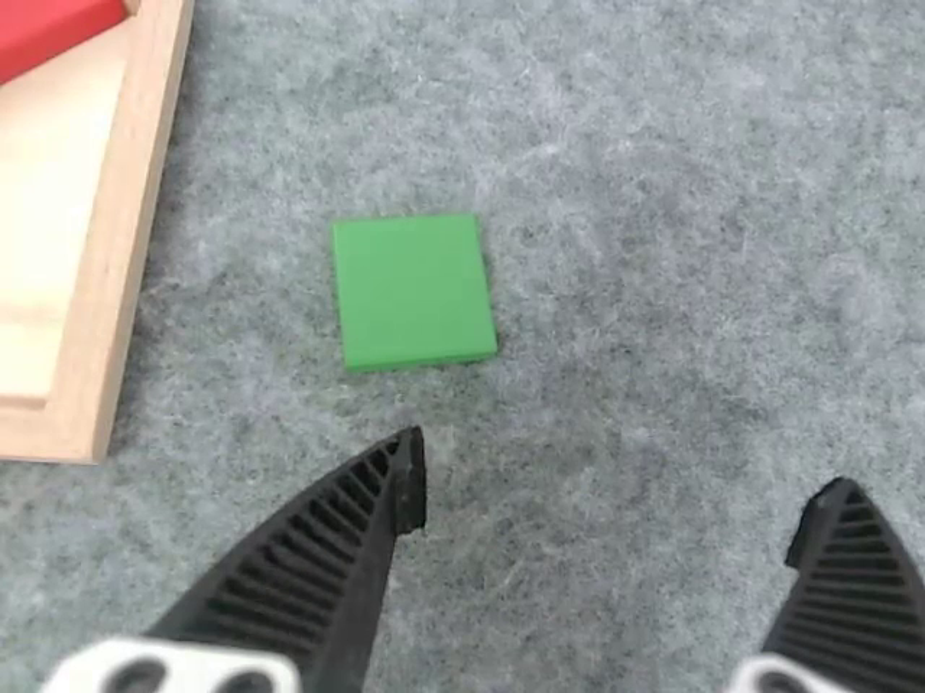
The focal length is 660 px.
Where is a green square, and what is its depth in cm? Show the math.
Pixel: (412, 289)
Opposite edges: (337, 297), (487, 282)
Apparent span = sqrt((487 - 337)^2 + (297 - 282)^2) = 151 px
Physical span ≈ 3.6 cm
Distance from the camera = focal length * physical span / apparent span = 660 * 3.6 / 151 = 15.7 cm
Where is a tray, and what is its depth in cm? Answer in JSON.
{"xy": [91, 289], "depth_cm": 14.4}
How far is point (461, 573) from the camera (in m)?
0.15
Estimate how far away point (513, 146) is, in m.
0.18
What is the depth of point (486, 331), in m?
0.16
